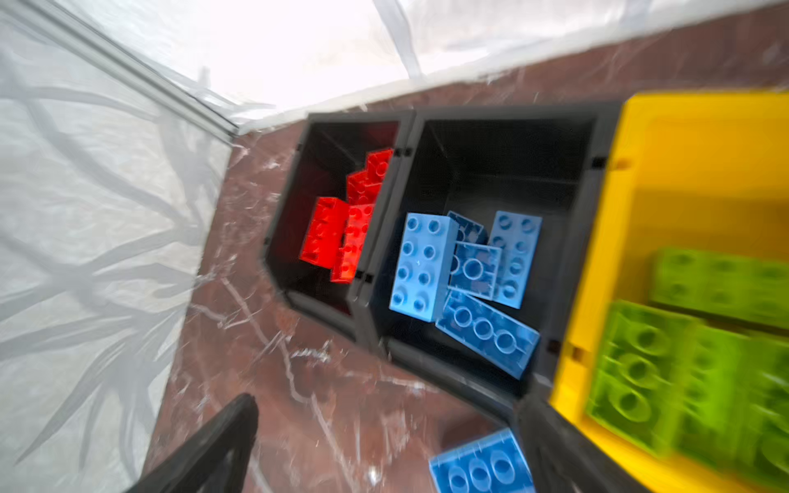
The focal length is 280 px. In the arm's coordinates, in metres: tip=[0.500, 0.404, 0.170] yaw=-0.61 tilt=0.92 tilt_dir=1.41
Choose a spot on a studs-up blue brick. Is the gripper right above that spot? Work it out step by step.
Studs-up blue brick: at (431, 231)
Where the gripper would land: (467, 380)
Offset right in the picture ≈ -0.008 m
Offset up in the picture ≈ 0.088 m
Picture right, in the arm's axes = (cos(yaw), sin(yaw)) = (cos(-0.61), sin(-0.61)) = (0.820, -0.573)
Picture up, in the arm's axes = (-sin(yaw), cos(yaw)) = (0.573, 0.820)
Move = offset right × picture right + offset up × picture up = -0.008 × (0.820, -0.573) + 0.088 × (0.573, 0.820) = (0.044, 0.077) m
New position = tip + move = (0.500, 0.404) + (0.044, 0.077) = (0.544, 0.481) m
Length of the move = √(0.044² + 0.077²) = 0.089 m
Lined up (within 0.02 m)? 0.089 ≥ 0.02, so no
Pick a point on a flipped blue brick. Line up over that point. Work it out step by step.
Flipped blue brick: at (491, 332)
Where the gripper would land: (467, 380)
Offset right in the picture ≈ 0.016 m
Offset up in the picture ≈ 0.028 m
Picture right, in the arm's axes = (cos(yaw), sin(yaw)) = (cos(-0.61), sin(-0.61)) = (0.820, -0.573)
Picture up, in the arm's axes = (-sin(yaw), cos(yaw)) = (0.573, 0.820)
Move = offset right × picture right + offset up × picture up = 0.016 × (0.820, -0.573) + 0.028 × (0.573, 0.820) = (0.029, 0.014) m
New position = tip + move = (0.500, 0.404) + (0.029, 0.014) = (0.529, 0.418) m
Length of the move = √(0.029² + 0.014²) = 0.032 m
Lined up before moving (within 0.02 m)? 0.032 ≥ 0.02, so no
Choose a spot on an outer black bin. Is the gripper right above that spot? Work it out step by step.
Outer black bin: at (516, 160)
Where the gripper would land: (467, 380)
Offset right in the picture ≈ 0.049 m
Offset up in the picture ≈ 0.145 m
Picture right, in the arm's axes = (cos(yaw), sin(yaw)) = (cos(-0.61), sin(-0.61)) = (0.820, -0.573)
Picture up, in the arm's axes = (-sin(yaw), cos(yaw)) = (0.573, 0.820)
Move = offset right × picture right + offset up × picture up = 0.049 × (0.820, -0.573) + 0.145 × (0.573, 0.820) = (0.123, 0.091) m
New position = tip + move = (0.500, 0.404) + (0.123, 0.091) = (0.623, 0.495) m
Length of the move = √(0.123² + 0.091²) = 0.153 m
Lined up (within 0.02 m)? 0.153 ≥ 0.02, so no
